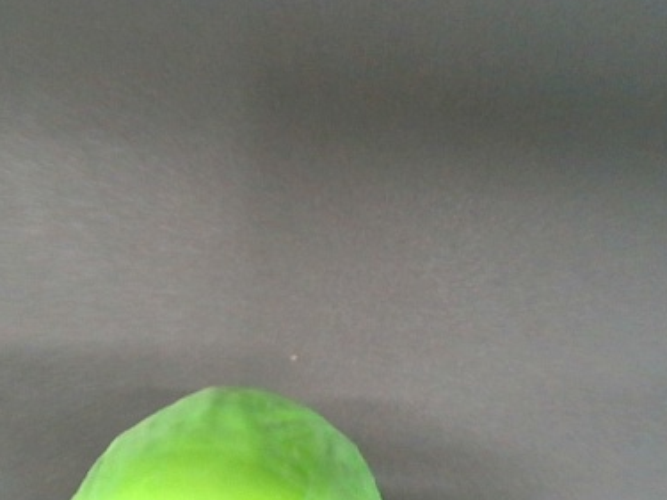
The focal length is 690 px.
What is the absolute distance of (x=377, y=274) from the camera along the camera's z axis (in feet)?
0.69

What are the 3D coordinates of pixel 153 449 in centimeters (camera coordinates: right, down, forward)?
(-3.4, 3.8, 12.7)

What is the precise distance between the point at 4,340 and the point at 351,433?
0.360 feet

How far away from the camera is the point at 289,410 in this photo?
0.485 feet

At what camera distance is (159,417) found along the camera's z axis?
144mm

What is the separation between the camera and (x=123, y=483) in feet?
0.39

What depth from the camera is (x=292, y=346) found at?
20.7 centimetres

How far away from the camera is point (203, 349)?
0.671 ft

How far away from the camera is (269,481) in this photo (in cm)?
11.9

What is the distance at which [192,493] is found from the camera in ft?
0.38

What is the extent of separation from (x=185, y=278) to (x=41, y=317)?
1.80 inches

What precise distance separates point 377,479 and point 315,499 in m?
0.09

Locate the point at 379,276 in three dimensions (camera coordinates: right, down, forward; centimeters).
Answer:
(1.3, 0.8, 21.0)

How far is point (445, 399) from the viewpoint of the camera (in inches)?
8.28

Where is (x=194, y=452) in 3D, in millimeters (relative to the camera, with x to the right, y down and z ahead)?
(-26, 38, 124)
